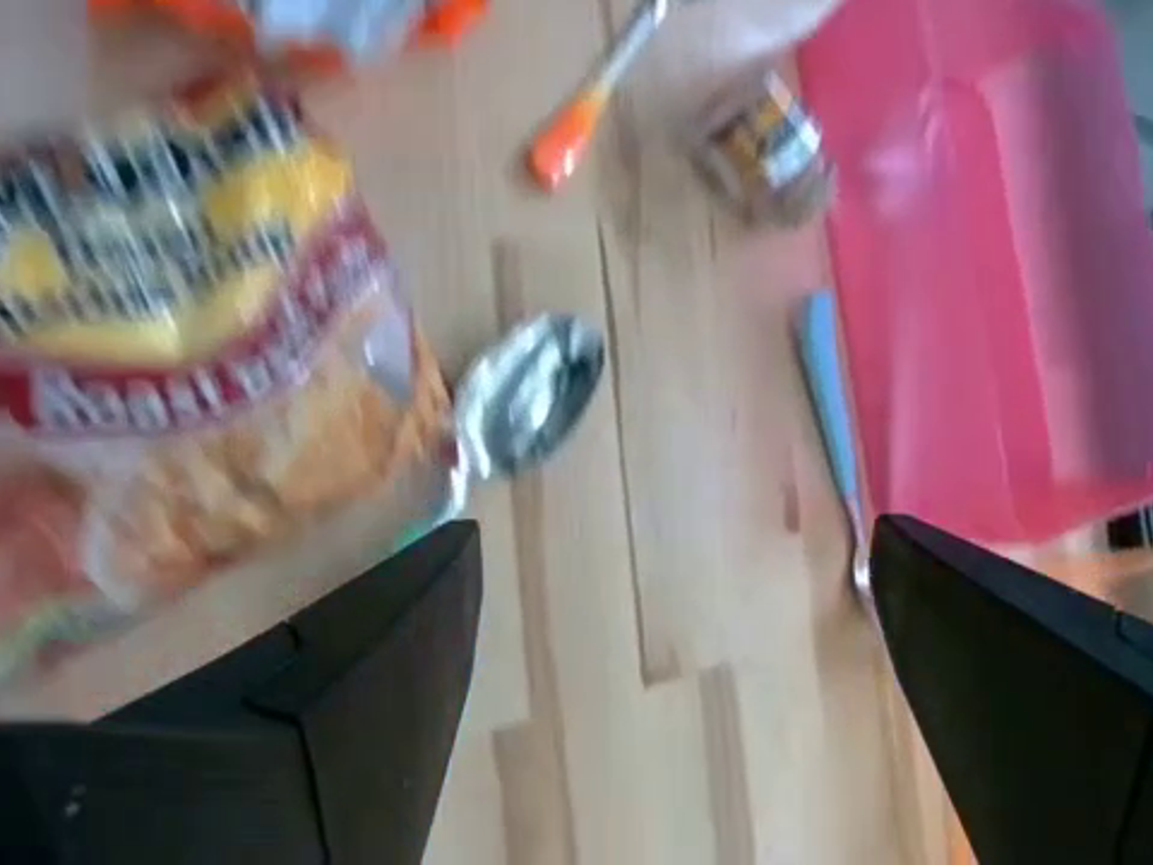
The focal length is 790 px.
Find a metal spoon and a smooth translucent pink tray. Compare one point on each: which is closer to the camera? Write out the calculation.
Metal spoon: at (524, 395), depth ~ 24.0 cm
Smooth translucent pink tray: at (1010, 287), depth ~ 44.6 cm
Comparison: 24.0 < 44.6
Closer to the camera: metal spoon
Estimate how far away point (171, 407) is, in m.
0.162
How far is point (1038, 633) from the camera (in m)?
0.077
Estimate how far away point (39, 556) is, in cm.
15.3
